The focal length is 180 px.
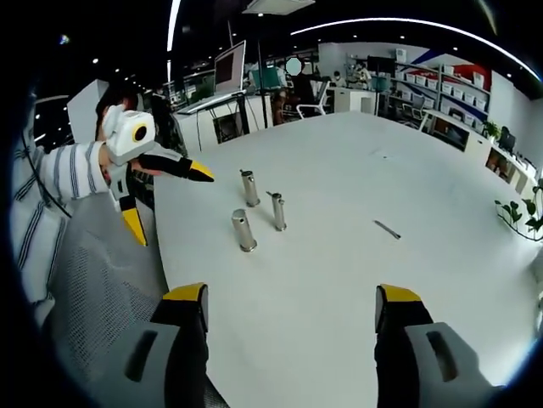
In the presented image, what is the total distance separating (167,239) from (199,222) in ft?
0.238

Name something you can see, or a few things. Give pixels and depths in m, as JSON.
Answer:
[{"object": "loose cotter pin", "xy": [388, 230], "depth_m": 0.257}]

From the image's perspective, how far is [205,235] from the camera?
28.5cm

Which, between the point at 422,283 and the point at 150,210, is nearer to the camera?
the point at 422,283

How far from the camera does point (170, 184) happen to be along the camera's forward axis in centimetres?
43.8

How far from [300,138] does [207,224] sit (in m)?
0.444

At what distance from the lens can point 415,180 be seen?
358 millimetres

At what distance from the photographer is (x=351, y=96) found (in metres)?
2.816

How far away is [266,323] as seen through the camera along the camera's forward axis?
0.173 meters

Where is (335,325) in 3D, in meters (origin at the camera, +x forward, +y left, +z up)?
(0.163, -0.058, -0.130)

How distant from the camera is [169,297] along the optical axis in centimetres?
8.0

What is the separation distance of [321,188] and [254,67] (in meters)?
2.116

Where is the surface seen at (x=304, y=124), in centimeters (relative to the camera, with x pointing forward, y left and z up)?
(73.0, -9.3, 37.0)

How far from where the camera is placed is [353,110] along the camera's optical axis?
3.008 m

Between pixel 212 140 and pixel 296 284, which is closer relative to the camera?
pixel 296 284

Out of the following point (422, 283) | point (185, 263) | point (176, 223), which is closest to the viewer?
point (422, 283)

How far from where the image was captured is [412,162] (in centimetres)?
42.8

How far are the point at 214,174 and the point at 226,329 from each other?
376mm
